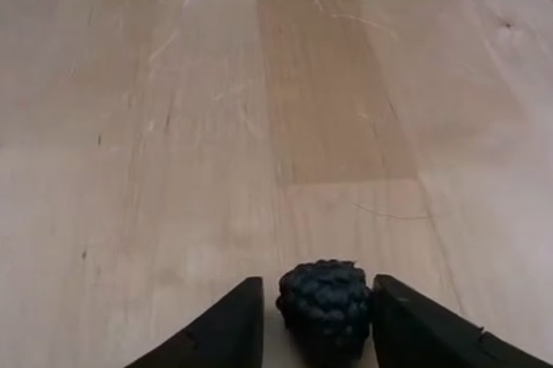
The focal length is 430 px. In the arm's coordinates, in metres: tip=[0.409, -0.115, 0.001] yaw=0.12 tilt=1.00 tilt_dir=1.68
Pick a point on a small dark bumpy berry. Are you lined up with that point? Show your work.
Small dark bumpy berry: pixel (323, 300)
Going straight down, the gripper lands at: (311, 298)
Offset right in the picture ≈ 0.001 m
Offset up in the picture ≈ -0.007 m
Picture right, in the arm's axes = (cos(yaw), sin(yaw)) = (cos(0.12), sin(0.12)) = (0.993, 0.120)
Picture up, in the arm's axes = (-sin(yaw), cos(yaw)) = (-0.120, 0.993)
Move = offset right × picture right + offset up × picture up = 0.001 × (0.993, 0.120) + (-0.007) × (-0.120, 0.993) = (0.002, -0.007) m
Target = tip + move = (0.409, -0.115) + (0.002, -0.007) = (0.411, -0.122) m
Length of the move = √(0.002² + (-0.007)²) = 0.007 m
Lined up (within 0.02 m)? 0.007 < 0.02, so yes
